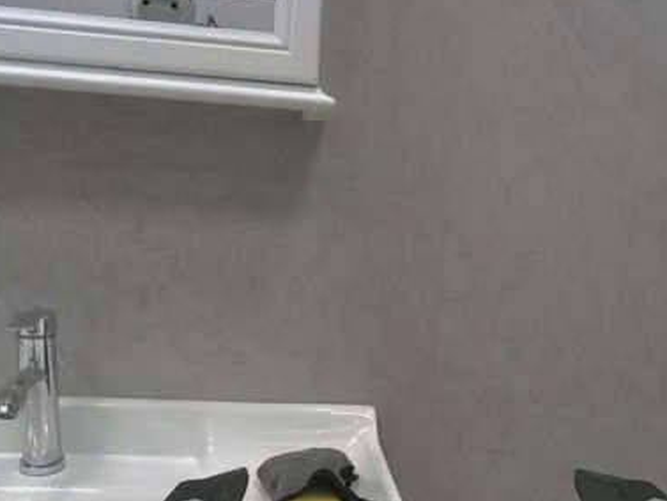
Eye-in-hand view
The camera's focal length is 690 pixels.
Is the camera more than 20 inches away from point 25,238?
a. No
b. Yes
b.
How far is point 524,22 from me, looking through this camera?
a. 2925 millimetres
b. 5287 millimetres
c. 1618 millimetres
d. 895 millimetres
d.
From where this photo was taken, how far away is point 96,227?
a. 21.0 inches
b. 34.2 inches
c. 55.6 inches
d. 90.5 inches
b.
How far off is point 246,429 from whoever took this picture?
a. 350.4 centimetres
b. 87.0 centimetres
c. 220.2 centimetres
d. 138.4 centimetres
b.
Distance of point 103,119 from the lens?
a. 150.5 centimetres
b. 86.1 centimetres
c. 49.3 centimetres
b.
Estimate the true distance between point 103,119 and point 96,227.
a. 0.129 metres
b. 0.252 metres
a.
